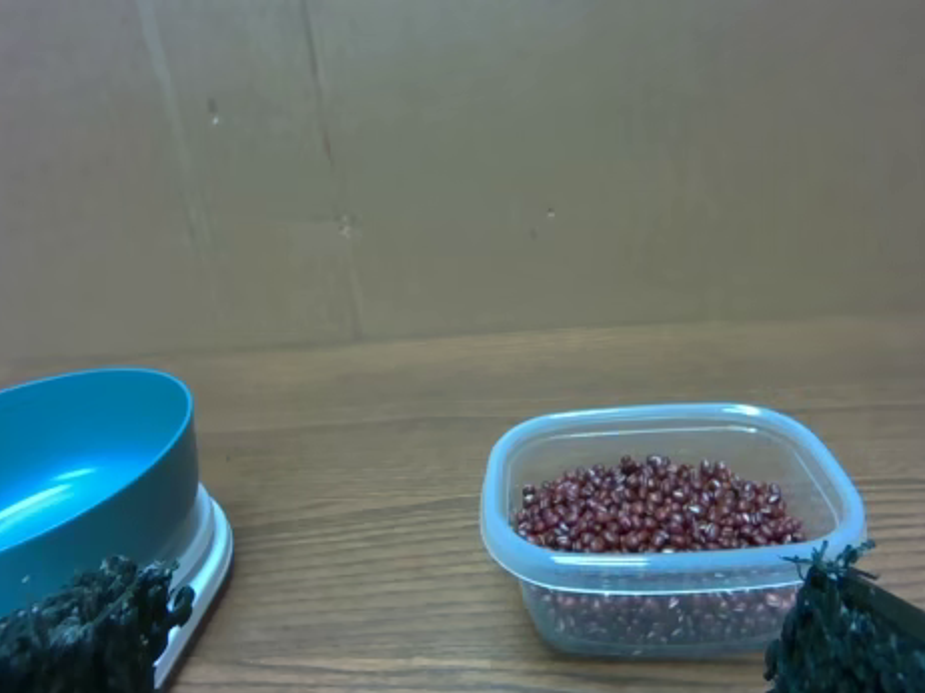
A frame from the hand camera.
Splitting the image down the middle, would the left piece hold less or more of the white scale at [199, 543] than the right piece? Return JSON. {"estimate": "more"}
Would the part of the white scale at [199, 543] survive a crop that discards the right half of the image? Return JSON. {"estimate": "yes"}
